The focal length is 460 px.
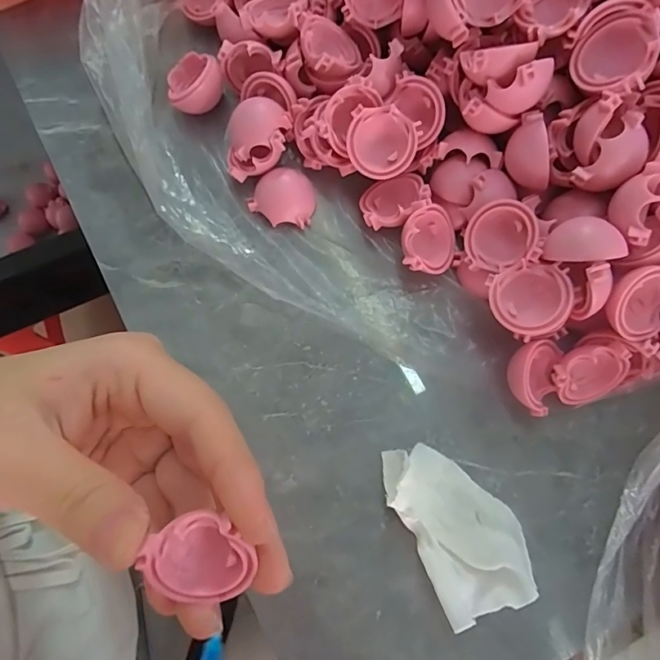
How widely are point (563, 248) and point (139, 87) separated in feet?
0.65

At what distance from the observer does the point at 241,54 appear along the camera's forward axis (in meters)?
0.21

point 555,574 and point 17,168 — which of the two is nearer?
point 555,574

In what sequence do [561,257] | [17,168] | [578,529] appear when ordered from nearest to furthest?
[561,257], [578,529], [17,168]

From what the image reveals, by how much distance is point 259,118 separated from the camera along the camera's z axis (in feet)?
0.68

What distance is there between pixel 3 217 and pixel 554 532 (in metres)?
0.61

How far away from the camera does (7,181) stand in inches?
20.82

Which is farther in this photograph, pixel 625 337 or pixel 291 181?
pixel 291 181

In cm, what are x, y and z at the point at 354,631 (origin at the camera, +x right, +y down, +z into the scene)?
(1.0, 12.3, 19.0)

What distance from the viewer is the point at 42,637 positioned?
273 mm

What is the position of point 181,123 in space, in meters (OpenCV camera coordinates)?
(-0.075, -0.104, 0.232)

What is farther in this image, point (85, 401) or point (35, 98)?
point (35, 98)

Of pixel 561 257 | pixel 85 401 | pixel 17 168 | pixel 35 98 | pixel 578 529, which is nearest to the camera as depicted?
pixel 85 401

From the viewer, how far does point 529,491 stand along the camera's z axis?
197 millimetres

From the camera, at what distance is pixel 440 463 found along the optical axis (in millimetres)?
197

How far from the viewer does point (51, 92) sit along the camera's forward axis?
23.8 cm

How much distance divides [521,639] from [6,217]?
615 millimetres

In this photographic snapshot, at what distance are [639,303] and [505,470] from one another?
89 millimetres

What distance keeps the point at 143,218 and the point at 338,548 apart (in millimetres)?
176

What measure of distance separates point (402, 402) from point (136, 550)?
0.12 m

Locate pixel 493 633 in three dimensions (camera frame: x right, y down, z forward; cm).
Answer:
(6.7, 12.3, 18.8)

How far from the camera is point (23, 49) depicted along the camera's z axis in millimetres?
244

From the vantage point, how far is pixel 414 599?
191 mm
